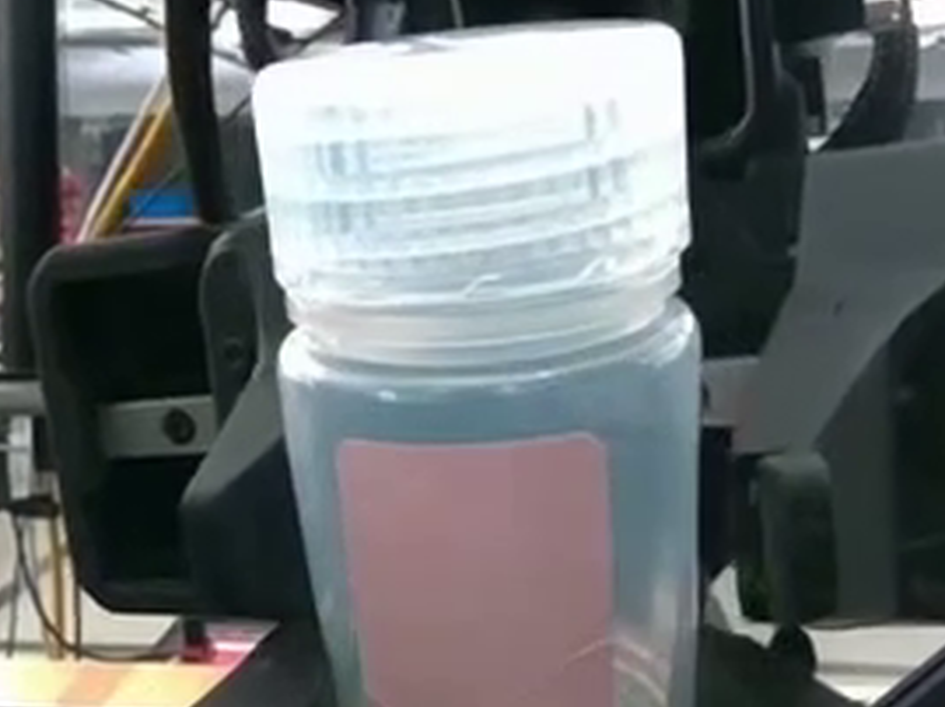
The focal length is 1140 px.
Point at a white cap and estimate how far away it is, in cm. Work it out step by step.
Position in the image: (470, 152)
Endpoints: (264, 186), (683, 148)
Span in the image = sqrt((683 - 264)^2 + (186 - 148)^2) = 421 px
Real span ≈ 3.1 cm
Distance = focal length * real span / span in the image = 1140 * 3.1 / 421 = 8.4 cm
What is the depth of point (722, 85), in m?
0.17
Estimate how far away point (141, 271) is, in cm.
18.5
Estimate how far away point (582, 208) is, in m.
0.08
